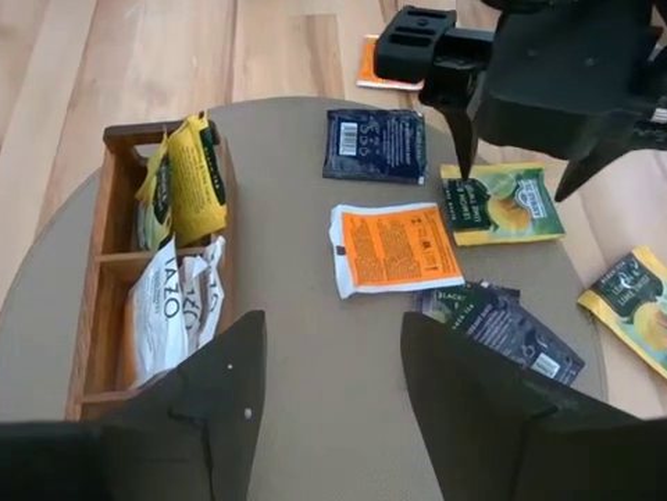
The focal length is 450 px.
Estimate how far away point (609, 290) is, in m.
0.282
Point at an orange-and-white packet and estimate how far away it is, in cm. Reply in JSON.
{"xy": [393, 256], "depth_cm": 29.6}
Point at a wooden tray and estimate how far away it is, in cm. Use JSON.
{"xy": [97, 388], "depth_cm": 22.4}
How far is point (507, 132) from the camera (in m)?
0.182
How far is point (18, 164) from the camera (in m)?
0.348
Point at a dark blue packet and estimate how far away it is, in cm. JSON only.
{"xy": [375, 152], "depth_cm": 33.6}
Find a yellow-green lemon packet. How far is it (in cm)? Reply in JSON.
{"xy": [663, 319], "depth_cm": 27.3}
